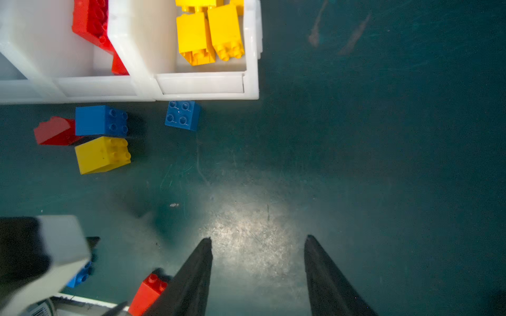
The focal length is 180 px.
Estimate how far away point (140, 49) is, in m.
0.165
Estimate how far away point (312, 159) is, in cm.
21.1
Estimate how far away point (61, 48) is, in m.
0.203
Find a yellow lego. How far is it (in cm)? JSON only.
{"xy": [102, 154], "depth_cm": 20.5}
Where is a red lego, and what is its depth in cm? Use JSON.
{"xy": [55, 132], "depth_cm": 21.1}
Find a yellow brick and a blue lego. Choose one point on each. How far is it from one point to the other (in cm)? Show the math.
Yellow brick: at (194, 35), depth ≈ 19.7 cm
Blue lego: at (101, 120), depth ≈ 20.6 cm
Gap in the image plane ≈ 14.1 cm
Depth gap = 20.6 − 19.7 = 0.9 cm
Straight-line distance = √(gap in the image plane² + depth gap²) = √(14.1² + 0.9²) = 14.1 cm
